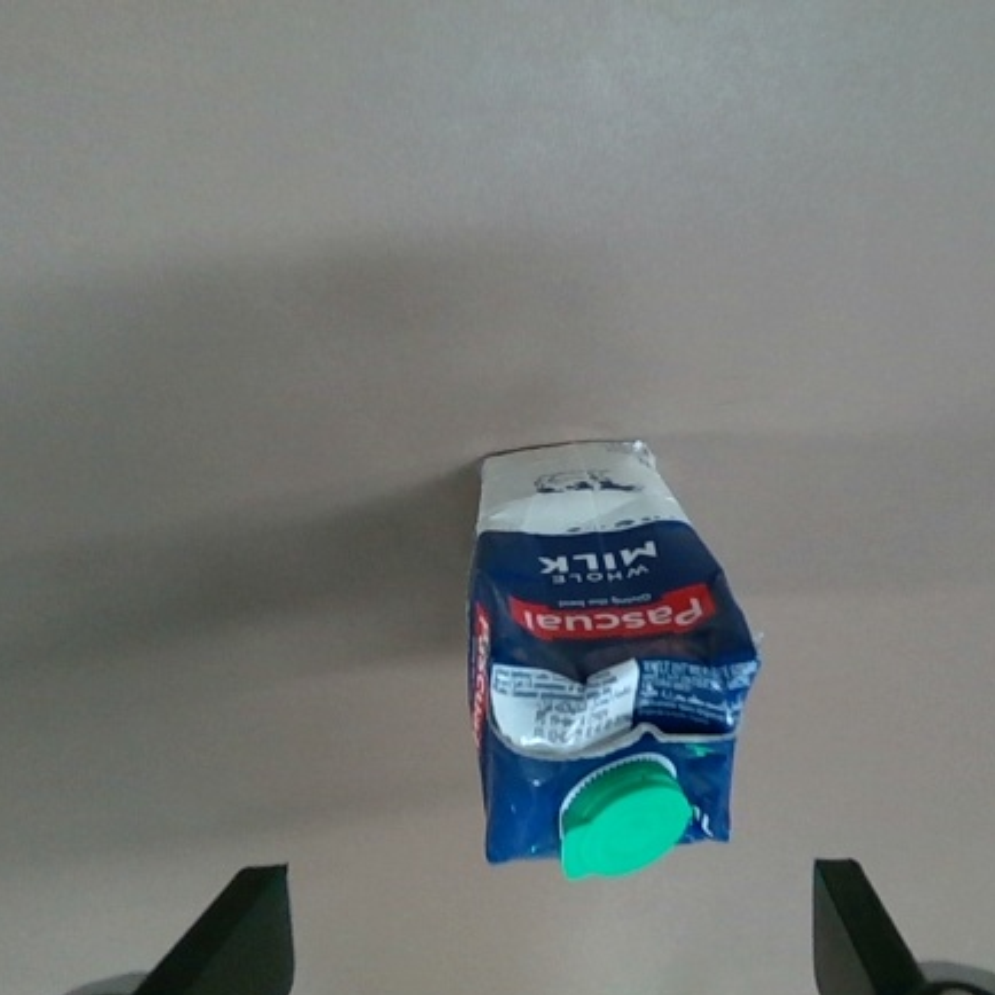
end effector lateral offset to the milk near (606, 688) - 0.010 m right
range to the milk near (606, 688) - 0.204 m
Fingers up or down in cam image for the milk near (606, 688) - up
